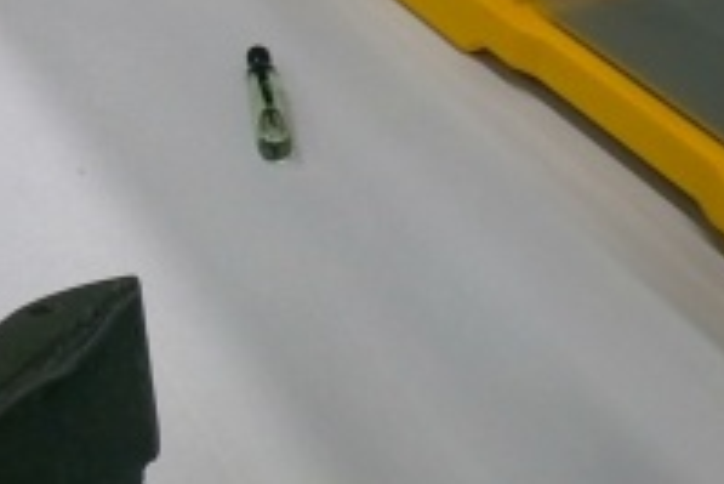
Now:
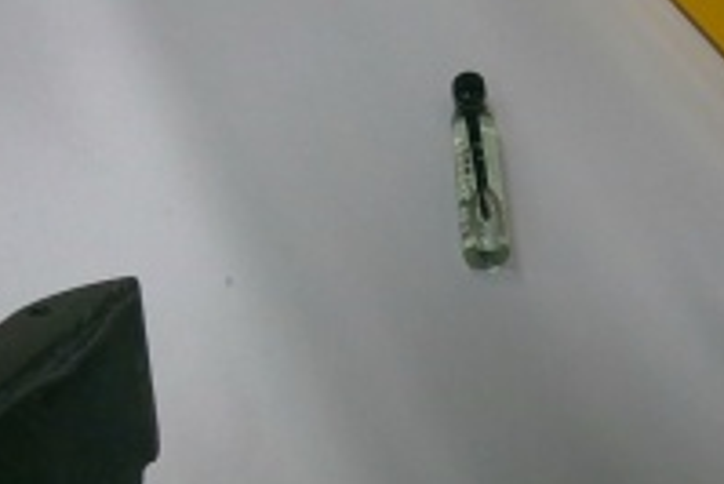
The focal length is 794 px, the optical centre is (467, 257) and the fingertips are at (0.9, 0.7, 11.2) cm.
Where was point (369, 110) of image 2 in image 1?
[182, 74]
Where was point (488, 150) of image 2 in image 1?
[274, 88]
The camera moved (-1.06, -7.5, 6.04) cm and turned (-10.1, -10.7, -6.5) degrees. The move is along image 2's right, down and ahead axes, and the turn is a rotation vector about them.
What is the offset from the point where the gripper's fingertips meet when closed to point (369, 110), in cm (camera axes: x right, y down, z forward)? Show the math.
In image 1: (182, 74)
Lens distortion: small
With the camera's turn undone = (182, 74) rotated by (10.1, 10.7, 6.5) degrees = (359, -93)
Shift in y = -93 - 110 = -203 px
Pixels from centre = -93 - 257 = -350 px
Depth = (focal length × move down - pixels from centre × move ahead) / shift = (794 × (-7.5) - (-350) × 6.04) / (-203) = (-5955 - (-2114)) / (-203) = -3841 / (-203) = 18.9 cm
Right of the camera = (x - centre x) × depth / focal length = (369 - 467) × 18.9 / 794 = -2.3 cm
Down from the camera = (y - centre y) × depth / focal length = (110 - 257) × 18.9 / 794 = -3.5 cm
From the fingertips = (right, down, depth) - fingertips = (-2.3, -3.5, 18.9) - (0.9, 0.7, 11.2) = (-3.2, -4.2, 7.7) cm
If I closed now, would that point be between the fingertips? no
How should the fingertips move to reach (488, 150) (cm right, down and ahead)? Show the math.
In image 1: (274, 88)
Lens distortion: small
With the camera's turn undone = (274, 88) rotated by (10.1, 10.7, 6.5) degrees = (448, -73)
Shift in y = -73 - 150 = -223 px
Pixels from centre = -73 - 257 = -330 px
Depth = (focal length × move down - pixels from centre × move ahead) / shift = (794 × (-7.5) - (-330) × 6.04) / (-223) = (-5955 - (-1993.2)) / (-223) = -3961.8 / (-223) = 17.8 cm
Right of the camera = (x - centre x) × depth / focal length = (488 - 467) × 17.8 / 794 = 0.5 cm
Down from the camera = (y - centre y) × depth / focal length = (150 - 257) × 17.8 / 794 = -2.4 cm
From the fingertips = (right, down, depth) - fingertips = (0.5, -2.4, 17.8) - (0.9, 0.7, 11.2) = (-0.4, -3.1, 6.6) cm
If I closed now, would that point be between the fingertips? no
